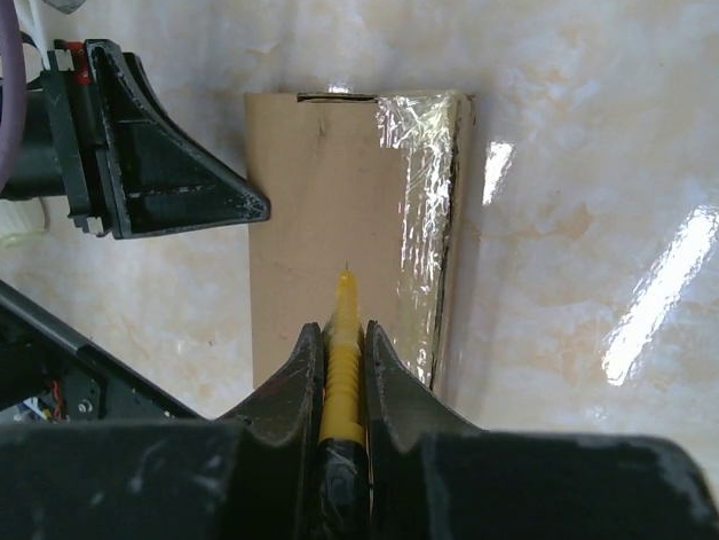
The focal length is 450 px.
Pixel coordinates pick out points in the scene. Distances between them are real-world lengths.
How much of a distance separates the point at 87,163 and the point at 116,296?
0.22 m

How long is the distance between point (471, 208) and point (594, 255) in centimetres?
7.0

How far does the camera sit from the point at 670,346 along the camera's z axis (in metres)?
0.23

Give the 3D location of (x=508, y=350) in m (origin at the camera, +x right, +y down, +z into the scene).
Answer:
(0.090, 0.048, 0.270)

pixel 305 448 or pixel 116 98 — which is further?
pixel 116 98

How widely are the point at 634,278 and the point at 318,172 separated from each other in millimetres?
180

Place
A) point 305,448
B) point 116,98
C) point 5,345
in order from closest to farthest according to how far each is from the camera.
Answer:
point 305,448 < point 116,98 < point 5,345

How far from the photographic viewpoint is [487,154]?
0.811 feet

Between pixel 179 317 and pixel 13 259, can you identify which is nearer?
pixel 179 317

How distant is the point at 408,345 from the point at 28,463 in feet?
0.76

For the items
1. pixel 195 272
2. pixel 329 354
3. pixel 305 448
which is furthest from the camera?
pixel 195 272

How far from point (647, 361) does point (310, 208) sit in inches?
8.08

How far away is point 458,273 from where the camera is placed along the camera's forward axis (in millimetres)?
270

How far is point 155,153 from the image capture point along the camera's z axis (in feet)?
0.80

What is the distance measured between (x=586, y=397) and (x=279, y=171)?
0.22m

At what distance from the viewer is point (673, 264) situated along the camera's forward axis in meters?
0.22

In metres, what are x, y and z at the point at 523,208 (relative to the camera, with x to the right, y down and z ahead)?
(0.090, -0.034, 0.246)

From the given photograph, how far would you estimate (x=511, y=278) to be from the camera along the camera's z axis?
0.26 meters

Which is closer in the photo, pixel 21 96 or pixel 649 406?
pixel 21 96

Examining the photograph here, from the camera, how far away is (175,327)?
39.0cm

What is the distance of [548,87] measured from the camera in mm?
227

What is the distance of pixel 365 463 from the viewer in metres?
0.09

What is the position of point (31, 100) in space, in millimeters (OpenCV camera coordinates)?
(-164, -85, 222)
